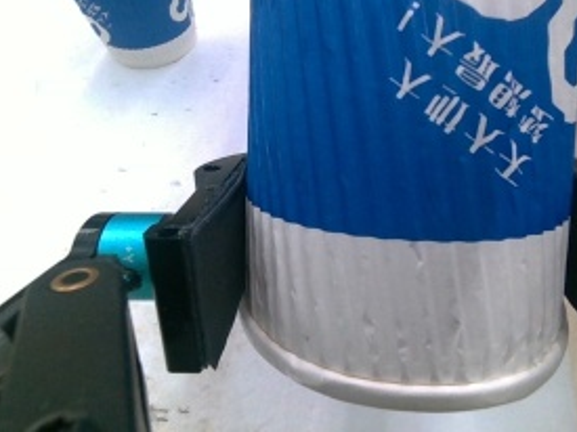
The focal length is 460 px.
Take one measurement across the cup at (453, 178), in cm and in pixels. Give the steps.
True size ~ 5.9 cm
Endpoints: (248, 173), (571, 181)
Apparent size = sqrt((571 - 248)**2 + (181 - 173)**2) = 323 px
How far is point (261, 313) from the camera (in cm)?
8.7
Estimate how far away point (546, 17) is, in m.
0.070
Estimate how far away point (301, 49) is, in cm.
7.4
